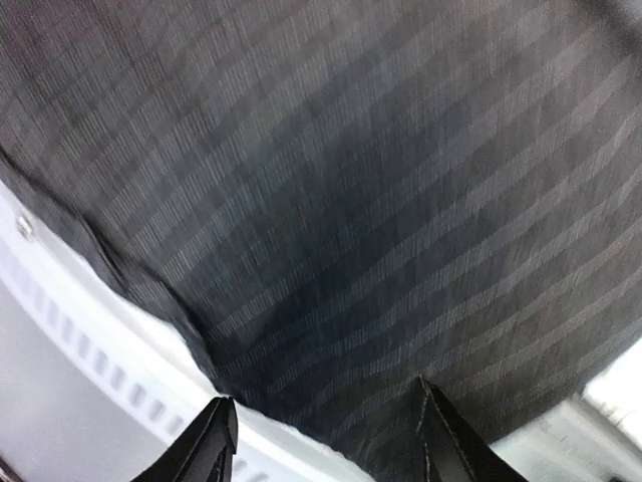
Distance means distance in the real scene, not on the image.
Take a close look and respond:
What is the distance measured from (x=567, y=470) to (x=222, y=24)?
0.20 m

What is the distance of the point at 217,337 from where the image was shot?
0.11 meters

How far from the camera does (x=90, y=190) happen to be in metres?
0.10

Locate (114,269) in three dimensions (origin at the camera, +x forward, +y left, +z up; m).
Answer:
(0.105, 0.068, -0.011)

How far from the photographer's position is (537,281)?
87 millimetres

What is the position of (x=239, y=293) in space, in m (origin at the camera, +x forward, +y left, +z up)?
(0.103, 0.022, -0.017)

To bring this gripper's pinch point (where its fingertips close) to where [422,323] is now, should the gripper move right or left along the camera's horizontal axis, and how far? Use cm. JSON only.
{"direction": "right", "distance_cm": 3.1}

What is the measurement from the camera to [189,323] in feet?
0.35

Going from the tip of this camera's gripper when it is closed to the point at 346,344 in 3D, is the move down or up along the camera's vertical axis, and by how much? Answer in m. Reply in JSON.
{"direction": "up", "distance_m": 0.020}

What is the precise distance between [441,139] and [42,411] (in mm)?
251

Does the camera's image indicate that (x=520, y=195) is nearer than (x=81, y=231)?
Yes

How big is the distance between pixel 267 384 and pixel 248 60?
0.321ft

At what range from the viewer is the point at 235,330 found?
0.344ft

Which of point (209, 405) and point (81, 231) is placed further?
point (81, 231)

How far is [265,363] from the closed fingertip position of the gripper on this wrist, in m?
0.02

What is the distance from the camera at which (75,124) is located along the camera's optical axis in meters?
0.09

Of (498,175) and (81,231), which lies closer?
(498,175)

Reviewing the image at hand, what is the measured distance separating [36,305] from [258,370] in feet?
0.37

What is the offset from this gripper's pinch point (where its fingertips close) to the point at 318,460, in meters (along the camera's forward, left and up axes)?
(0.016, -0.001, -0.030)

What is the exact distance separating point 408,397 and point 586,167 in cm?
8.9

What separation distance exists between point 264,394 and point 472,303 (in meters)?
0.07

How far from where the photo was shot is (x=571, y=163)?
7.8 cm

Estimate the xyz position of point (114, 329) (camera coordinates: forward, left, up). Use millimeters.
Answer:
(113, 75, -35)

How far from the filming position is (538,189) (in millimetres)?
82

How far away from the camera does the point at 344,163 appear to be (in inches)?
3.52
